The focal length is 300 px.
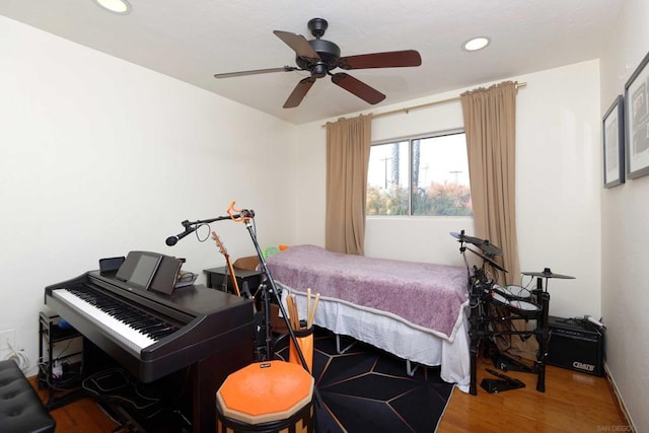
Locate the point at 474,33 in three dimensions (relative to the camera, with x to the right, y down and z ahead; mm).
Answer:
(1055, -1287, 2092)

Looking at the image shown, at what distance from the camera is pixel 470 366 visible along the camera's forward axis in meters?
2.01

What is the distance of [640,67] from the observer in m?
1.49

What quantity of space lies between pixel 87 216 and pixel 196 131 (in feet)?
4.16

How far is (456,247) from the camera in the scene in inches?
120

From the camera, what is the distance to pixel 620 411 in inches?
69.9

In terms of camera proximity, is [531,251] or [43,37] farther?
[531,251]

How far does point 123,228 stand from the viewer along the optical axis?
252cm

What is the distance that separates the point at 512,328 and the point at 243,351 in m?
2.28

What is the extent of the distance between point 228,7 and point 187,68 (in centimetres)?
103

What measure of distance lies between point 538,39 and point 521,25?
0.87 ft

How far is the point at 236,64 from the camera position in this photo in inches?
99.9

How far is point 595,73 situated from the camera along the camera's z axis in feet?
7.97

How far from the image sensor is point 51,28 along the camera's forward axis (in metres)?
2.08

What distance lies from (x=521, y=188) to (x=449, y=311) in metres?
1.49

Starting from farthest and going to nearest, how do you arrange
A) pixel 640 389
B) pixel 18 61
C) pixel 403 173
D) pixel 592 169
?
pixel 403 173 > pixel 592 169 > pixel 18 61 > pixel 640 389

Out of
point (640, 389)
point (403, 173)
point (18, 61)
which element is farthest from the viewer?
point (403, 173)

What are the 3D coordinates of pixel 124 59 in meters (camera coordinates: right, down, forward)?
(-1.69, -1.33, 2.50)

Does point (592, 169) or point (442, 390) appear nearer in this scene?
point (442, 390)

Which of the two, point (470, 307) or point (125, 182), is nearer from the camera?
point (470, 307)

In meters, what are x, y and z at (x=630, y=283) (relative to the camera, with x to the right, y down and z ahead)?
(1.79, 0.39, 1.74)

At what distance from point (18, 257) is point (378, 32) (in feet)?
9.60

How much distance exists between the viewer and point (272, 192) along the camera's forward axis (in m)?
3.93
